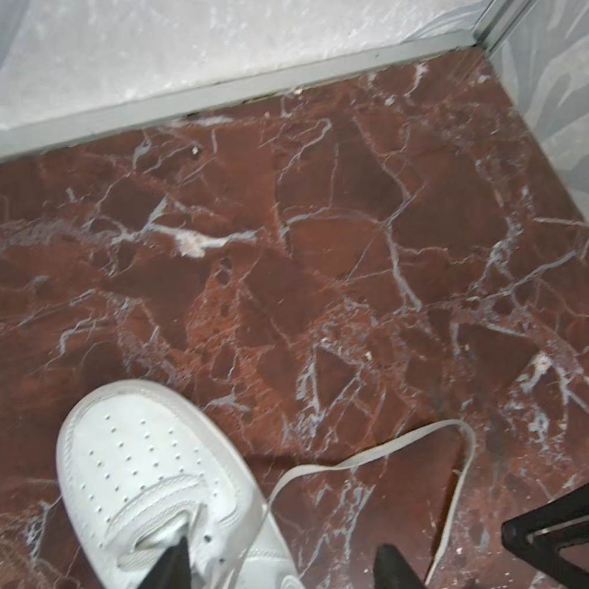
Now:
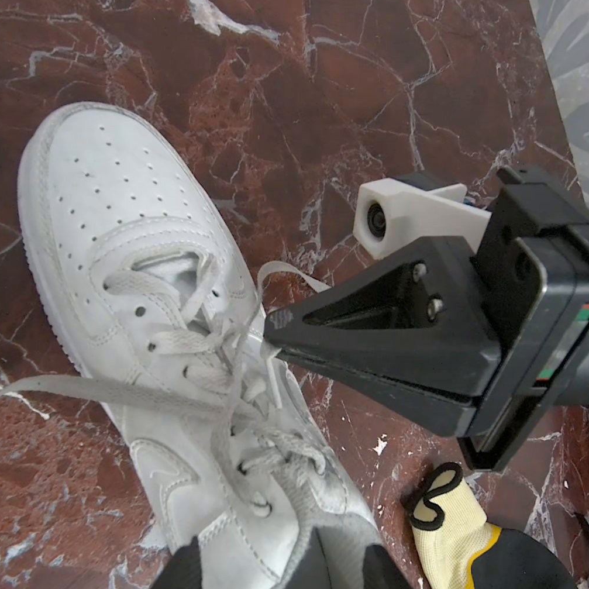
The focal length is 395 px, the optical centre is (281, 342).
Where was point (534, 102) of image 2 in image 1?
[525, 179]
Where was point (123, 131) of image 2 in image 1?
[124, 412]
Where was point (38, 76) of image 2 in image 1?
[67, 351]
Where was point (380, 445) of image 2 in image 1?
hidden
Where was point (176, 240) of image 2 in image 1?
[170, 505]
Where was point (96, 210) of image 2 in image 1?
[108, 494]
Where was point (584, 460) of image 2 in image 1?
out of view
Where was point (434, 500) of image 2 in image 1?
out of view
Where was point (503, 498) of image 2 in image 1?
out of view
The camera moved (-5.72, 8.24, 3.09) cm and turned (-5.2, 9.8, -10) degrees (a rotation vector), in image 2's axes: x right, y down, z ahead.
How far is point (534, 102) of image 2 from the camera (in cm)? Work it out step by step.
In image 1: (525, 179)
Lens distortion: small, but non-square pixels can throw off triangulation
Depth by eye ≈ 44.5 cm
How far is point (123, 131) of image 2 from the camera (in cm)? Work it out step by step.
In image 1: (124, 412)
Lens distortion: small, but non-square pixels can throw off triangulation
Depth by eye ≈ 16.9 cm
